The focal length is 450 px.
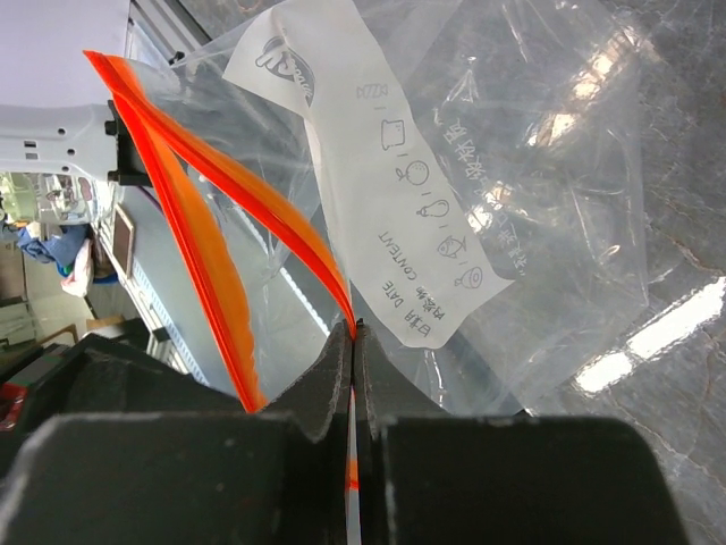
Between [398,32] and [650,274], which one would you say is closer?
[650,274]

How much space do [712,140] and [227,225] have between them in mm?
521

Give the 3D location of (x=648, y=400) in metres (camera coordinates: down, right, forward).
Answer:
(0.084, 0.191, 0.291)

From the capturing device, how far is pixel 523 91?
0.30 meters

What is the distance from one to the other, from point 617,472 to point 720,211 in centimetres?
28.3

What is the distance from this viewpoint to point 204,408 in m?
0.20

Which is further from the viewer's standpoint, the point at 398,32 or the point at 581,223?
the point at 398,32

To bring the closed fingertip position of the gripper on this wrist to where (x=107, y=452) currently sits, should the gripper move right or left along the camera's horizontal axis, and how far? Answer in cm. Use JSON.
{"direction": "left", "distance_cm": 1.7}

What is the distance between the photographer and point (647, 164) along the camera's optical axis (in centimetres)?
26.1

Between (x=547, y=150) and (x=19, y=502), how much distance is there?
32.3cm

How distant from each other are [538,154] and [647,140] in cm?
6.5

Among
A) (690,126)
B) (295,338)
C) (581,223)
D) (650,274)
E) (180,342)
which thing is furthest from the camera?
(180,342)

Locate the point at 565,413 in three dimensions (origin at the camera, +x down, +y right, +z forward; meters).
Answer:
(0.106, 0.155, 0.334)

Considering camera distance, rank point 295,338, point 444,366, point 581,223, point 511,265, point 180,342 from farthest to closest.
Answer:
point 180,342 > point 295,338 > point 444,366 > point 511,265 > point 581,223

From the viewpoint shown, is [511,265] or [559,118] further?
[511,265]

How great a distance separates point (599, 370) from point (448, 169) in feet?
0.61

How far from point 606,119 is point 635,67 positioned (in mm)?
31

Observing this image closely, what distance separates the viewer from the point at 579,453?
0.03 m

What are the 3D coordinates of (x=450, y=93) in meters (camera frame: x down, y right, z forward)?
(-0.139, 0.070, 0.341)

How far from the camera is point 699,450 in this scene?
278mm

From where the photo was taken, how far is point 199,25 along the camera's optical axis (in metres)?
0.54

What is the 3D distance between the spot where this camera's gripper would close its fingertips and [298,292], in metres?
0.38

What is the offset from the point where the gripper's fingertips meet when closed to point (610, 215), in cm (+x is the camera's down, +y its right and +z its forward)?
(-5.8, 16.2, 13.2)

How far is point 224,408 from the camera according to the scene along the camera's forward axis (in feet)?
0.68

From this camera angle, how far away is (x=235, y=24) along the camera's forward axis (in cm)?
49.3

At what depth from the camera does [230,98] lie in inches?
20.11

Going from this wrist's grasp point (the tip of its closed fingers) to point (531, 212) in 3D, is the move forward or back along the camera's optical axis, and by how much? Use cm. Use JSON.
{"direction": "forward", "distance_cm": 16.7}
